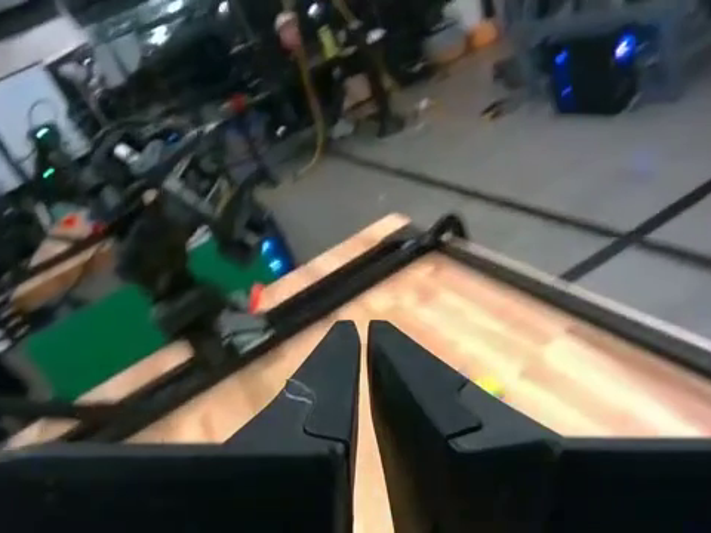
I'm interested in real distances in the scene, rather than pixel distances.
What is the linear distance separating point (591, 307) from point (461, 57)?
545.6 cm

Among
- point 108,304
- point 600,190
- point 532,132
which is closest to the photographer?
point 108,304

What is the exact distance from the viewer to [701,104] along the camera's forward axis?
270.7cm

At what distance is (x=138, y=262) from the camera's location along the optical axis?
0.527m

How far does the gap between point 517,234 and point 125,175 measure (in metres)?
2.107

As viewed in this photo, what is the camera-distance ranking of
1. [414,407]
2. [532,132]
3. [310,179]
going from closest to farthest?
[414,407] → [532,132] → [310,179]

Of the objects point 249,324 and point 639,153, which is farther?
point 639,153

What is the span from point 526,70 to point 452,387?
4114 millimetres

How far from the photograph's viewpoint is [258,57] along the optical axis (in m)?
3.863

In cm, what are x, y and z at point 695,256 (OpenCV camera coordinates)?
(121.1, -3.5, 178.5)

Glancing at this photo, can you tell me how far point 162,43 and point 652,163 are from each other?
378.0 centimetres

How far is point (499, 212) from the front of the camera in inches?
100.19

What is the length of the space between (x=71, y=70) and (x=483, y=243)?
12.044ft

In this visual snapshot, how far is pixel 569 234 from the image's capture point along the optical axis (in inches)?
85.37

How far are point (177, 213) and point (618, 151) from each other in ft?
8.870

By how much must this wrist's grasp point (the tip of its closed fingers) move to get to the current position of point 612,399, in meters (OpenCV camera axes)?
(0.226, 0.101, 0.336)

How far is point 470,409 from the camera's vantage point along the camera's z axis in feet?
0.223

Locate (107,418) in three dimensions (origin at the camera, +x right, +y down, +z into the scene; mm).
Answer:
(-333, 204, 625)

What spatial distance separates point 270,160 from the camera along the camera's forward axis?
4613 millimetres

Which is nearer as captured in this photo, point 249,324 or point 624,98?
point 249,324

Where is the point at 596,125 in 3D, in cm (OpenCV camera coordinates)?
(145.0, -85.7, 298.5)

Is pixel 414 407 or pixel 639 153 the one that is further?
pixel 639 153

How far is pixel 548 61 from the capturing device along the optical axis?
10.473 feet

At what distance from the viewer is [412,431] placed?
75 millimetres

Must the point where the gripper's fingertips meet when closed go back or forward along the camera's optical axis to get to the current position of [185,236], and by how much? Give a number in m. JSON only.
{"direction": "forward", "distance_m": 0.394}

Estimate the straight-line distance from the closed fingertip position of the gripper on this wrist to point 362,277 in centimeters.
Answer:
64.4

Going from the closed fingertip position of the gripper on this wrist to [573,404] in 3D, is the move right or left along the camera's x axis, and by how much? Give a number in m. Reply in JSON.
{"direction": "right", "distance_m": 0.196}
